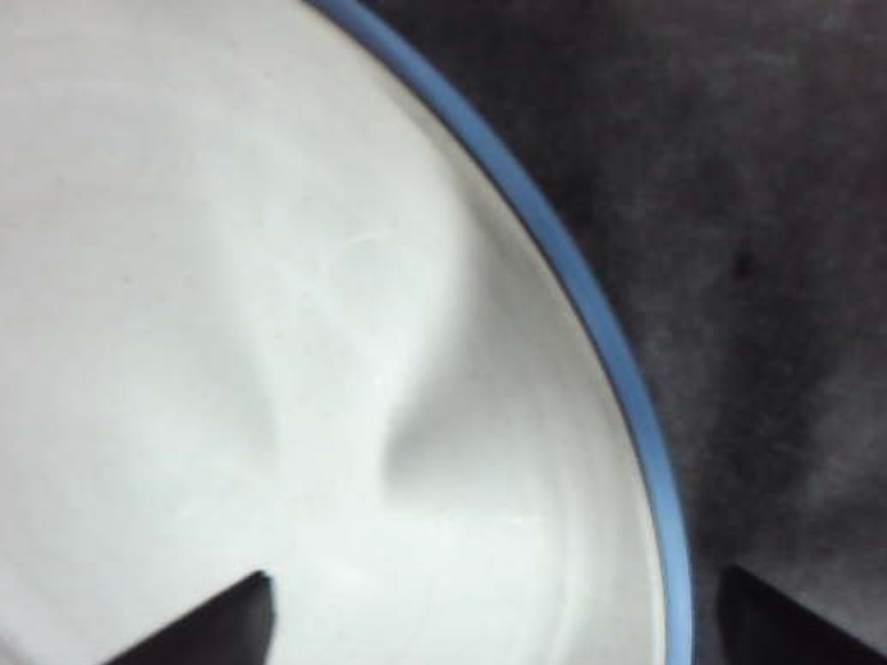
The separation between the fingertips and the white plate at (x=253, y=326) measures 0.06 m.
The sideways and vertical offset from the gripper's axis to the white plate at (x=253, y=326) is 0.04 m left and 0.04 m up.
